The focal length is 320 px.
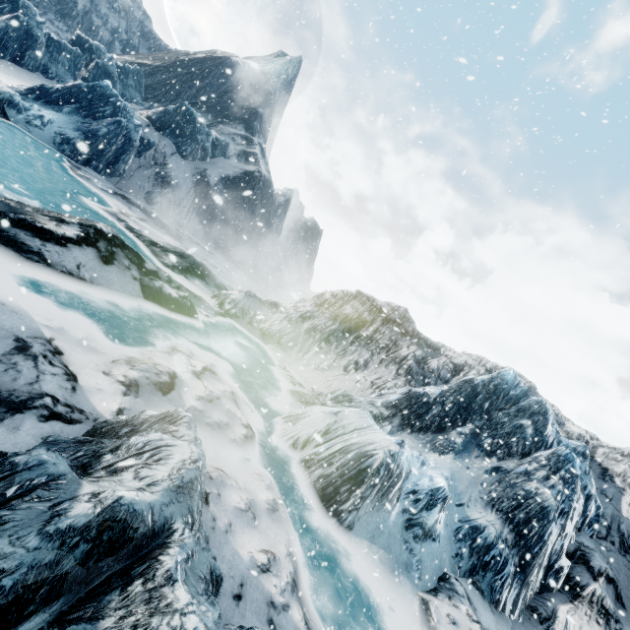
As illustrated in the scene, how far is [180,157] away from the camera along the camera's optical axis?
3108 centimetres

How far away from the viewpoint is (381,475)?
19.2ft

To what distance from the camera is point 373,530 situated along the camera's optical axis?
5.54 meters

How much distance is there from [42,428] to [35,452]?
1108mm

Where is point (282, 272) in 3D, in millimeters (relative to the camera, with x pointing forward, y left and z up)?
(46938, 4914, 6381)

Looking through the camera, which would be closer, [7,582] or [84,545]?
[7,582]

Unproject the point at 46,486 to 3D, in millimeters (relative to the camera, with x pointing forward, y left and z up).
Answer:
(1982, 1688, -1081)

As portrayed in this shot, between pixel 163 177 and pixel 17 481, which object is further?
pixel 163 177

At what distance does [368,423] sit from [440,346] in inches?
419

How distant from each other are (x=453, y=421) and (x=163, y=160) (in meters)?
31.4

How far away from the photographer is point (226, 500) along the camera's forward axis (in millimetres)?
3887

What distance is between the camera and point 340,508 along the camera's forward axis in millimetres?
5426

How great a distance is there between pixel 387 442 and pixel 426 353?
9729 mm

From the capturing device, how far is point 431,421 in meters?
10.0

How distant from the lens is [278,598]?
10.6 feet

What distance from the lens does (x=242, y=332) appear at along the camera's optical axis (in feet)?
41.4

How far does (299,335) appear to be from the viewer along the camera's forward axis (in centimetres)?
1442

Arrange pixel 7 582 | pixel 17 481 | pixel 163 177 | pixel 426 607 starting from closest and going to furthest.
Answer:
pixel 7 582
pixel 17 481
pixel 426 607
pixel 163 177

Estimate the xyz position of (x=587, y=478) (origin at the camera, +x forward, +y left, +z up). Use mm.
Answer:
(9852, -8512, -5126)

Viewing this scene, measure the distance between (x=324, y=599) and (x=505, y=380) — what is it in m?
10.4

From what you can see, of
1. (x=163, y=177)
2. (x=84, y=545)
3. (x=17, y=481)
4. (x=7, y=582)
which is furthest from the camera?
(x=163, y=177)

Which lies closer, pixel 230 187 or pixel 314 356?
pixel 314 356

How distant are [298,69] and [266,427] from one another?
6712 cm
